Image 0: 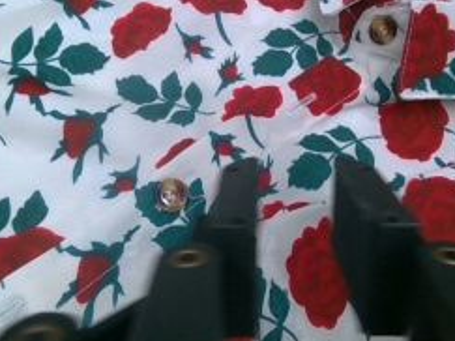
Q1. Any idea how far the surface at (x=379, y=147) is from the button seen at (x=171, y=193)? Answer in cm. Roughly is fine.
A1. ~9 cm

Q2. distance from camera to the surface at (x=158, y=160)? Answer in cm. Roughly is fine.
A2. ~17 cm

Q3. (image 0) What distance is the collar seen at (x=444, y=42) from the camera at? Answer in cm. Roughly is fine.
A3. ~17 cm

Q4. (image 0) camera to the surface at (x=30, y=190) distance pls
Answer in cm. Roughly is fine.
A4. ~16 cm

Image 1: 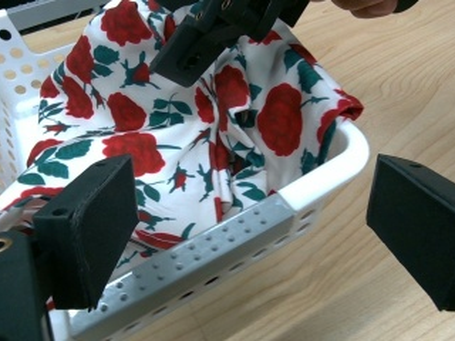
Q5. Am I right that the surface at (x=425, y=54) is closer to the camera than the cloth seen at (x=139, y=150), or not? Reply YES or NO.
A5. NO

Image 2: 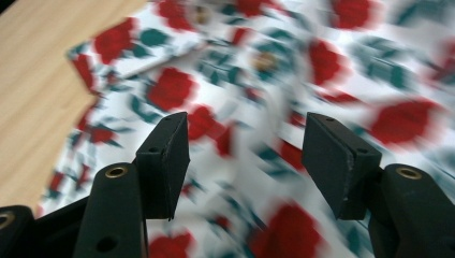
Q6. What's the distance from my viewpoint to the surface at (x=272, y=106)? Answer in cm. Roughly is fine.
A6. ~15 cm

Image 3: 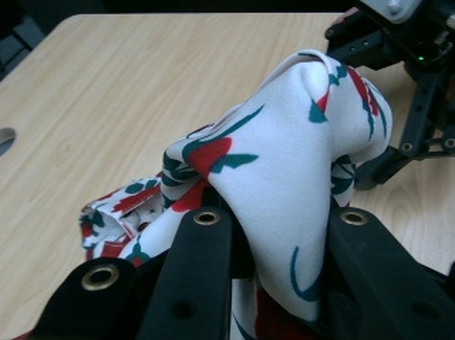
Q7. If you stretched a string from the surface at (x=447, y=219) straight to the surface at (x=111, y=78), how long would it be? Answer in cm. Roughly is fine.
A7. ~36 cm

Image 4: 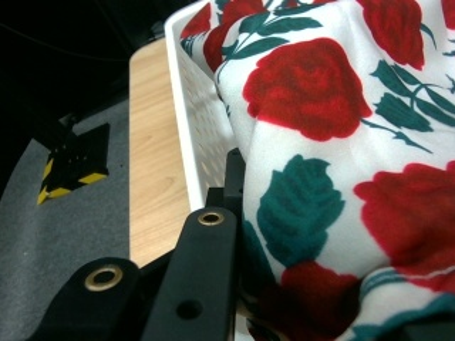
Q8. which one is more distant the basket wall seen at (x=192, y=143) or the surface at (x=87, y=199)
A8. the surface at (x=87, y=199)

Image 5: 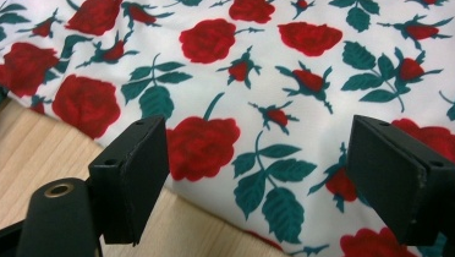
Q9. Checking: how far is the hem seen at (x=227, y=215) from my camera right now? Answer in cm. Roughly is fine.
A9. ~11 cm

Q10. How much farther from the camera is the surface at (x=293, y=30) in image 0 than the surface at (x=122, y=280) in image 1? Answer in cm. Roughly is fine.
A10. 10 cm

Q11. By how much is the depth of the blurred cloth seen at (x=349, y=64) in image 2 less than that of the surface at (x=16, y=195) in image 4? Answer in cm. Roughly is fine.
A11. 128 cm

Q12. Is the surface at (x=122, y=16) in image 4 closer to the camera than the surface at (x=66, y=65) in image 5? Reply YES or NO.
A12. NO

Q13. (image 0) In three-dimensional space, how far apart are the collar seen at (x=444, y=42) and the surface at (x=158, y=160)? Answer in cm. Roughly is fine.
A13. ~13 cm

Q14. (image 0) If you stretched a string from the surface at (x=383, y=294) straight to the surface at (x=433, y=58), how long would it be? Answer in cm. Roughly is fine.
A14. ~13 cm

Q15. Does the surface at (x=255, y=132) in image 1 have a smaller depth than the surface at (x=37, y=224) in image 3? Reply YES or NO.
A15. YES

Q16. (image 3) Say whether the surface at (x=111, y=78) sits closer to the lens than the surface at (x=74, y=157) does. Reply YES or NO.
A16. NO

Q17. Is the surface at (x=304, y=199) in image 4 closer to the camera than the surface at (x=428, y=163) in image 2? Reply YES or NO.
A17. YES

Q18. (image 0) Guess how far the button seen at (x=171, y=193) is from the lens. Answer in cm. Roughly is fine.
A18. ~16 cm

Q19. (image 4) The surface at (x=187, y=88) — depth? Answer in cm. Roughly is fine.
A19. ~20 cm

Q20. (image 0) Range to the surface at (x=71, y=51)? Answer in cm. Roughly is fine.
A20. ~18 cm

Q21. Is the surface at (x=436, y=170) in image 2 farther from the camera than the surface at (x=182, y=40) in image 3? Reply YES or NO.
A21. NO

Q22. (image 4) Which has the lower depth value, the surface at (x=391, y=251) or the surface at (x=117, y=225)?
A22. the surface at (x=391, y=251)

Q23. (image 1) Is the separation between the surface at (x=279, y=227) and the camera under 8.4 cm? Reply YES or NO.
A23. NO

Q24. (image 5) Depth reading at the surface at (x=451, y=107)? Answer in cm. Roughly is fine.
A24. ~12 cm

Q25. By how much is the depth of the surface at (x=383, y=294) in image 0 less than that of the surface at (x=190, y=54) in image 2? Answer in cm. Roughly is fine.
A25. 10 cm

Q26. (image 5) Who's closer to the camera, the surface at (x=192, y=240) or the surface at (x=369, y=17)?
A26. the surface at (x=192, y=240)

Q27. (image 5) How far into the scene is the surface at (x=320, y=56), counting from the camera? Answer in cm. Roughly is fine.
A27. ~14 cm

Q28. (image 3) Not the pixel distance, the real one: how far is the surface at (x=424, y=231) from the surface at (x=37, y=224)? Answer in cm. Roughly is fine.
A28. ~30 cm

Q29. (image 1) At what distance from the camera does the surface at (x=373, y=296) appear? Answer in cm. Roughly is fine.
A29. ~16 cm

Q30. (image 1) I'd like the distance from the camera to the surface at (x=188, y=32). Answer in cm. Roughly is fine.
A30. ~14 cm

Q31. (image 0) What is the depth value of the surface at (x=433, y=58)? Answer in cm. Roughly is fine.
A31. ~17 cm

